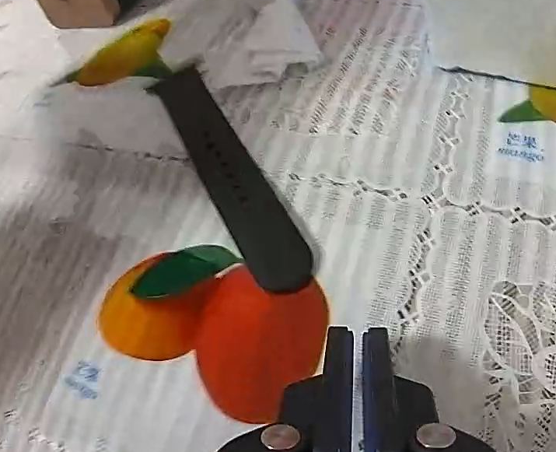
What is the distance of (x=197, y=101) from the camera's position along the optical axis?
212 millimetres

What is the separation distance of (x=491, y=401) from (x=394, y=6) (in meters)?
0.190

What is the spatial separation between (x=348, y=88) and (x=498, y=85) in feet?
0.202

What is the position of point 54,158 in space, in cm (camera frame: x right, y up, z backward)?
(-11.4, 3.3, -22.2)

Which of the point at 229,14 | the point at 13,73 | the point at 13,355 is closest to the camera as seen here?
the point at 13,355

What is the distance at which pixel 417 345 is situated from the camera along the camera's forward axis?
129 millimetres

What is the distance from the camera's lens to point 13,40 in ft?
1.089

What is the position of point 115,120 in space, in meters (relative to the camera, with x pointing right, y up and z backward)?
(-0.081, 0.050, -0.222)

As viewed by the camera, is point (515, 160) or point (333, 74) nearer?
point (515, 160)

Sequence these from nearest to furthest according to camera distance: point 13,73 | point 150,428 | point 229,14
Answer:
point 150,428 → point 229,14 → point 13,73

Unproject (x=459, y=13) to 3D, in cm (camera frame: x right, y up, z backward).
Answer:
(6.5, 8.0, -15.7)

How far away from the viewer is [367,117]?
179mm

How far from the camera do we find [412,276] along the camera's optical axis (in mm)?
141

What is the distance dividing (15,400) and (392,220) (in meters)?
0.155

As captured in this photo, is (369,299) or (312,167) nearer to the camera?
(369,299)

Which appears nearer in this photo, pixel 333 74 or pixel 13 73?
pixel 333 74

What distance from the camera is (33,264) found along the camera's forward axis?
18.8 centimetres

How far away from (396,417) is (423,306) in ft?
0.194

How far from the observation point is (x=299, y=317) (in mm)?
144

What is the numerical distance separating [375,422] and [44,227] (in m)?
0.173

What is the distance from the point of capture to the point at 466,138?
0.530 ft

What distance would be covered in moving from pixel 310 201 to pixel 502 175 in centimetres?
6.7

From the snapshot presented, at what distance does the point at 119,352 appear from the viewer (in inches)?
6.09
